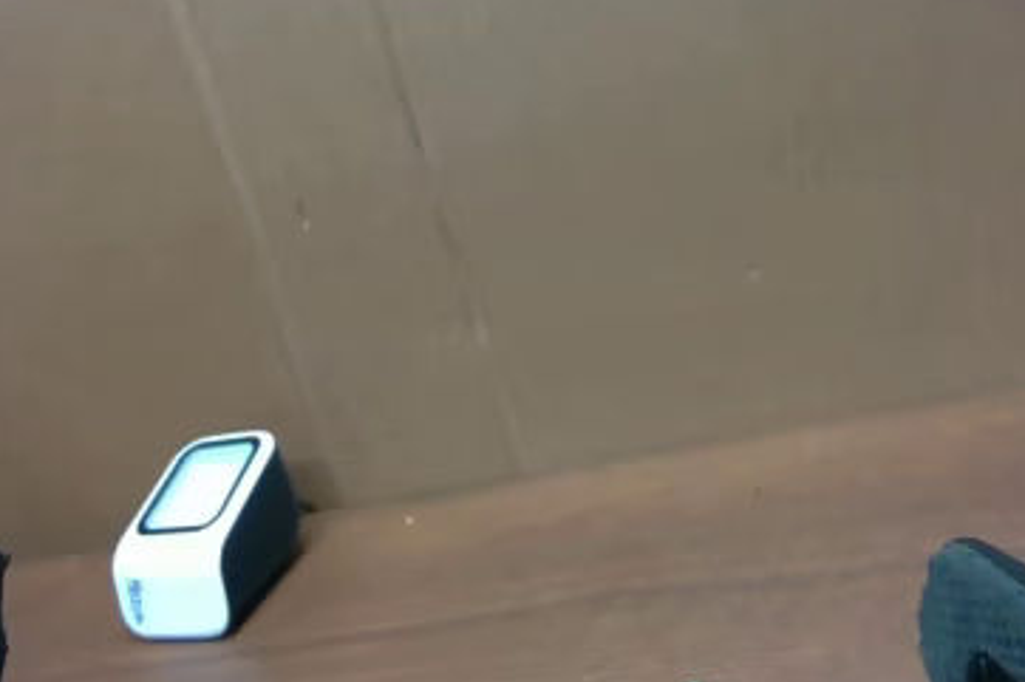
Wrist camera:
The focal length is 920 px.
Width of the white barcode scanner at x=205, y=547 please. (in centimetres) 10.3 centimetres
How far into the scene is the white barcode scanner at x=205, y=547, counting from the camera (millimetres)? 573 millimetres
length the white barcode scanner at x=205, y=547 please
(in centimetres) 14.7 centimetres
